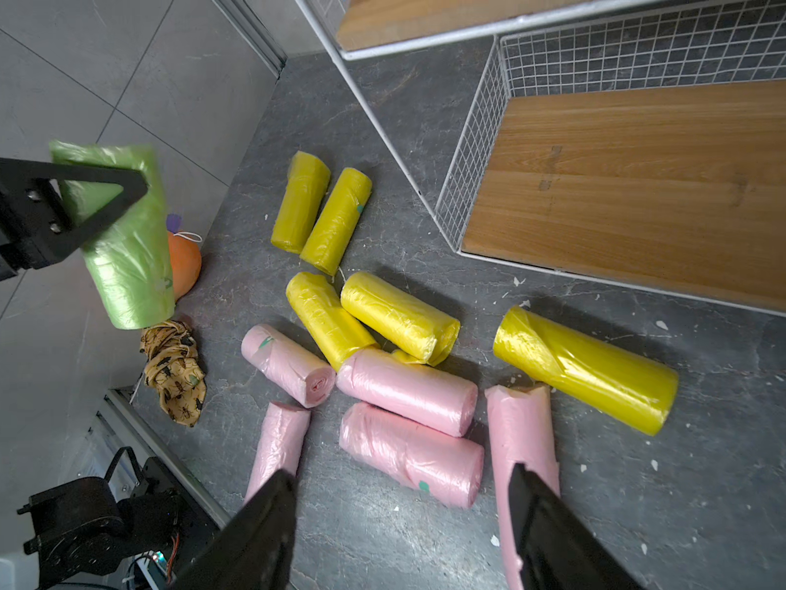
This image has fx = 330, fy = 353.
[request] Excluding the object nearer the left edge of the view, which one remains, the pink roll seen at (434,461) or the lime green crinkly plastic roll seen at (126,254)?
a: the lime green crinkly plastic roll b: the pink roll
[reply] b: the pink roll
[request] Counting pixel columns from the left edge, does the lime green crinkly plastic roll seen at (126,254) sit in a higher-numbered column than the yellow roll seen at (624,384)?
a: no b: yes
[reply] a: no
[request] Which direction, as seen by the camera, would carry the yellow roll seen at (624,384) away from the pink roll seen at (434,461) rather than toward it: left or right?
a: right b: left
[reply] a: right
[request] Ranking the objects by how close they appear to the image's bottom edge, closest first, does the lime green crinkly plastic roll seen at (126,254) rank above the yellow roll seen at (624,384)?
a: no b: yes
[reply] a: no
